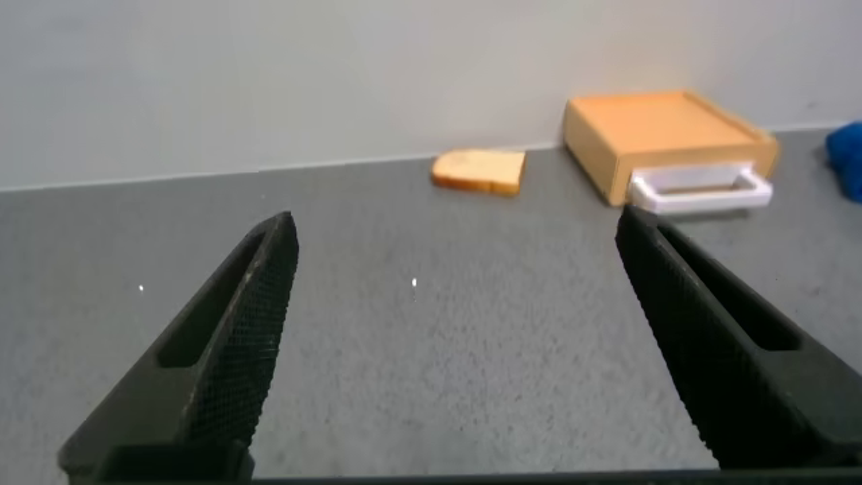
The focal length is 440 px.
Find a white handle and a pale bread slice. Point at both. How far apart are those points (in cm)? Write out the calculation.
White handle: at (683, 177), depth ≈ 53.3 cm
Pale bread slice: at (482, 170), depth ≈ 62.9 cm
Difference in the image plane ≈ 23.6 cm
Depth difference = 62.9 − 53.3 = 9.6 cm
Distance = √(difference in the image plane² + depth difference²) = √(23.6² + 9.6²) = 25.5 cm
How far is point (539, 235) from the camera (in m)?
0.526
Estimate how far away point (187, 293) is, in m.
0.481
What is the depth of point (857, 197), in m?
0.533
